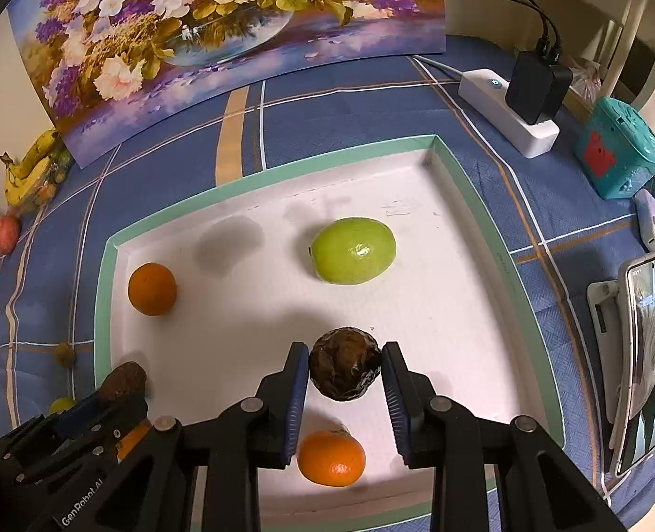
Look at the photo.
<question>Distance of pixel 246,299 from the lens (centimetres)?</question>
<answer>around 18.9 centimetres</answer>
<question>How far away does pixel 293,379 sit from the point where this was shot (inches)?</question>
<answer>around 3.5 inches</answer>
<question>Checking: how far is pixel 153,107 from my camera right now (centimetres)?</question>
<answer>around 29.9 centimetres</answer>
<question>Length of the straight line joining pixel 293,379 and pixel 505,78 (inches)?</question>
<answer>around 16.4 inches</answer>
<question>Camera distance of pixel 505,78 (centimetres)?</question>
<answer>around 26.8 centimetres</answer>
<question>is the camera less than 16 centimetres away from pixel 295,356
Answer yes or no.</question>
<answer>yes</answer>
